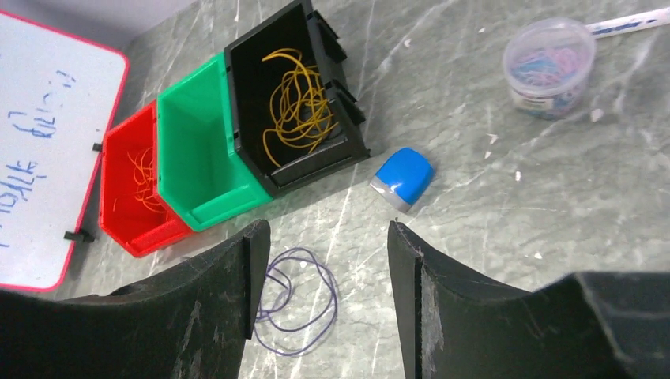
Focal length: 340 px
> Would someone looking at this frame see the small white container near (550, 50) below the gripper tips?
No
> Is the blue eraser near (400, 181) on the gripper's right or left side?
Right
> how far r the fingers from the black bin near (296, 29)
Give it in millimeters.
312 mm
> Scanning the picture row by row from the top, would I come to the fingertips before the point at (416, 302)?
Yes
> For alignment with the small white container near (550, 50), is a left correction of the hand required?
No
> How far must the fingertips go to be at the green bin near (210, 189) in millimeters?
347 mm
